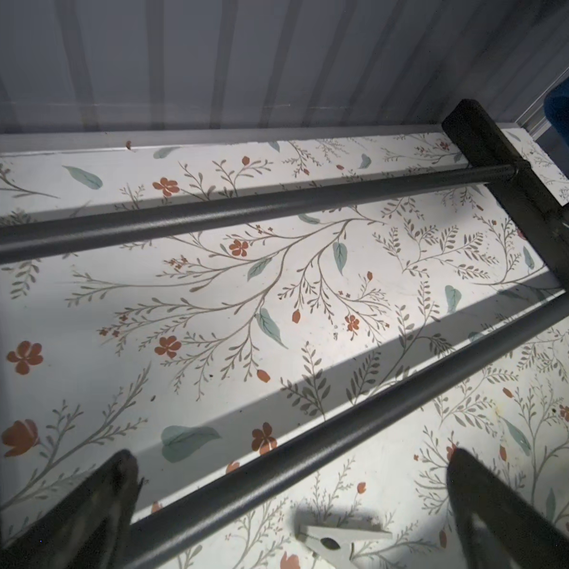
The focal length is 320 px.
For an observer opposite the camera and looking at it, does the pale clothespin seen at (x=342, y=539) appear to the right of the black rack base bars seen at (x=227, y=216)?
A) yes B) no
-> B
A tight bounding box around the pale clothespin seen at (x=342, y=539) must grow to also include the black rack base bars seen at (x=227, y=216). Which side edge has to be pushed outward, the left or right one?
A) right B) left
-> B
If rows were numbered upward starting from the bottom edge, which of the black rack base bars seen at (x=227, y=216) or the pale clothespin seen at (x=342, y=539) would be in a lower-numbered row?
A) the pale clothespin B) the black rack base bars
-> A
